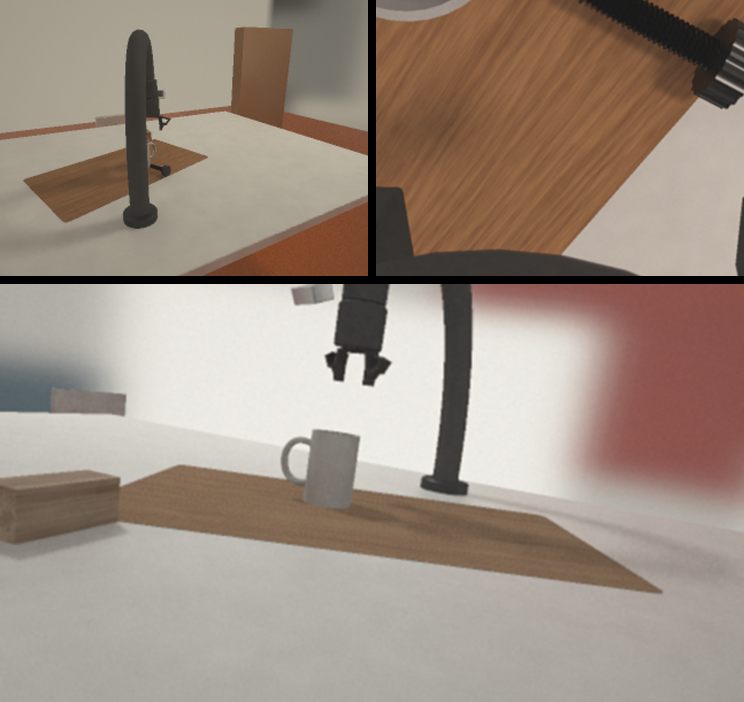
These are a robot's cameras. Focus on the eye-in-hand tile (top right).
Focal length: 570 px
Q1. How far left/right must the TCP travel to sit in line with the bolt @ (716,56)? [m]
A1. 0.045 m right

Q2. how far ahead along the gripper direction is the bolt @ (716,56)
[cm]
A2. 13.7 cm

